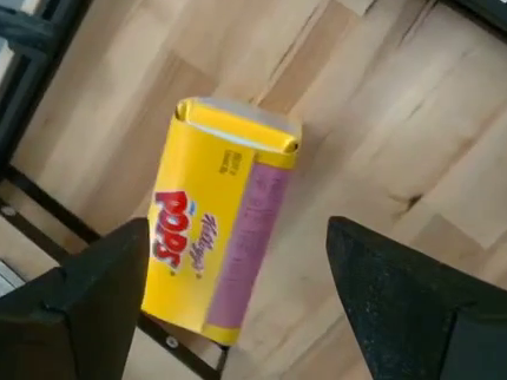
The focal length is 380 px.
Seen from the camera, the box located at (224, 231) lies at a depth of 11.7 cm.
Compared with the fingertips, the box sits off to the side by 0.4 cm left.
